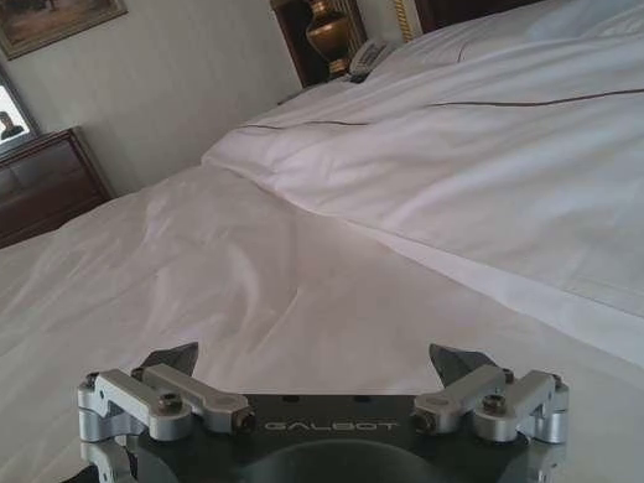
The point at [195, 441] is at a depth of 11.9 centimetres.
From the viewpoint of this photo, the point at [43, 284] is 87.9 centimetres away.
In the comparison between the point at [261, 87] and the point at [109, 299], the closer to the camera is the point at [109, 299].
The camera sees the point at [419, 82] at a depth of 72.7 centimetres.
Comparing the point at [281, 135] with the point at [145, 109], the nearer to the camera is the point at [281, 135].
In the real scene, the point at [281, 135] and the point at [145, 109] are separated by 252.6 centimetres, point to point.
